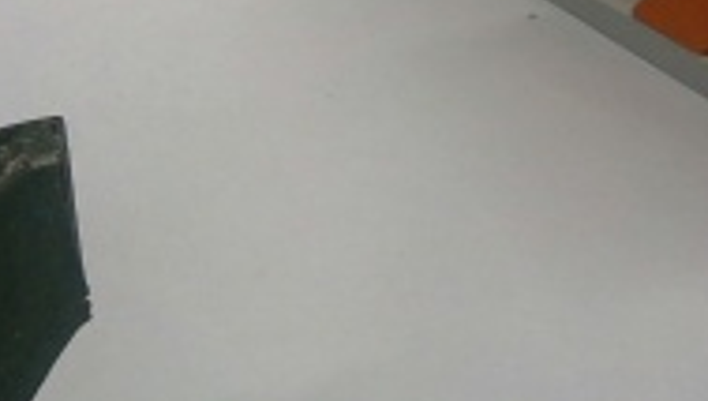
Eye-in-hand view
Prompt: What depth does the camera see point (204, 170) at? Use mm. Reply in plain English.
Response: Point (204, 170) lies at roughly 238 millimeters from the camera.

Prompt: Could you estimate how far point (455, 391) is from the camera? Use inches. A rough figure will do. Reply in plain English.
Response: Looking through the camera, point (455, 391) is about 7 inches away.

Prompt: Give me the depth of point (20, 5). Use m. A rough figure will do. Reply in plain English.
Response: From where the picture was taken, point (20, 5) is about 0.34 meters away.

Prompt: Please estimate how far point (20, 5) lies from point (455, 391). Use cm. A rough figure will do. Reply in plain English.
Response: A string stretched from point (20, 5) to point (455, 391) would measure 27 centimeters.

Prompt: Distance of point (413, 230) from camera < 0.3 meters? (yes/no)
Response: Yes.

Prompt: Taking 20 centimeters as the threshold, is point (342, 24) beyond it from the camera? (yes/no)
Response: Yes.

